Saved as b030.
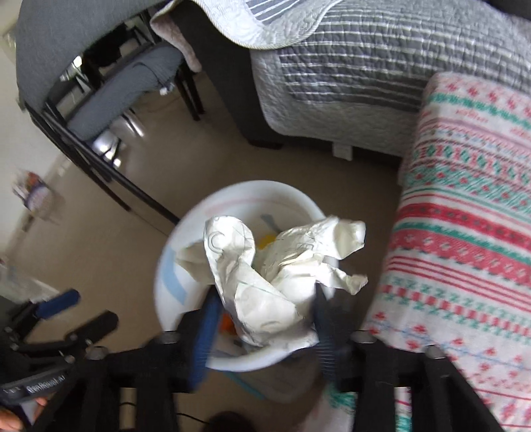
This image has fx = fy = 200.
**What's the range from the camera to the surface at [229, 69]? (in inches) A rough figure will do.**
20 inches

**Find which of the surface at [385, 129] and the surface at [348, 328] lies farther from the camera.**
The surface at [385, 129]

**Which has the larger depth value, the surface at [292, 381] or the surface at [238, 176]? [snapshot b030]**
The surface at [238, 176]

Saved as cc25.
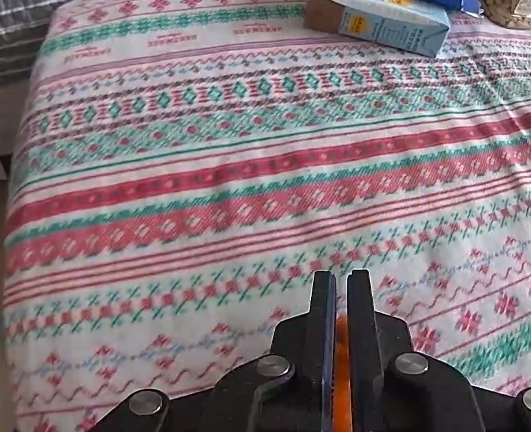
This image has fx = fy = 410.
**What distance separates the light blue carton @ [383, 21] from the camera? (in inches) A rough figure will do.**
12 inches

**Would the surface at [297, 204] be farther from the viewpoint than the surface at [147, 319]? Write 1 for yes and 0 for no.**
1

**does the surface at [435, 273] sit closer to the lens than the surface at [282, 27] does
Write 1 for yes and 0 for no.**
1

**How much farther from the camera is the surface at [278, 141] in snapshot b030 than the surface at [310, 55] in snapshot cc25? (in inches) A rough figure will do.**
15 inches

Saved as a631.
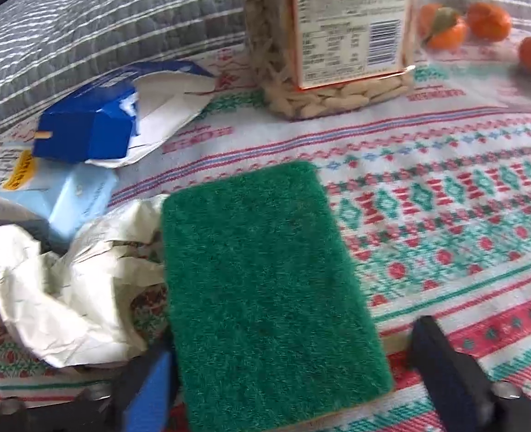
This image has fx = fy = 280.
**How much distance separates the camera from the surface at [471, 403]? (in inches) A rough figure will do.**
2 inches

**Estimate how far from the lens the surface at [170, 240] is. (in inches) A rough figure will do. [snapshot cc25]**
9 inches

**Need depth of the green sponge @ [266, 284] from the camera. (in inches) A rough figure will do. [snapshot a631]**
3 inches

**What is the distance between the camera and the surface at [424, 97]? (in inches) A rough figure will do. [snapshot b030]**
10 inches

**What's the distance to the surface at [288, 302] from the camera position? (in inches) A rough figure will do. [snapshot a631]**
3 inches

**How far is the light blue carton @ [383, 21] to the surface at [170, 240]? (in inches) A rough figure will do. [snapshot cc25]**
9 inches

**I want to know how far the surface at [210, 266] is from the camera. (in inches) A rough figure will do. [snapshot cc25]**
9 inches

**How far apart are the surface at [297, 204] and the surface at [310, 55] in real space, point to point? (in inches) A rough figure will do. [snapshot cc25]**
6 inches

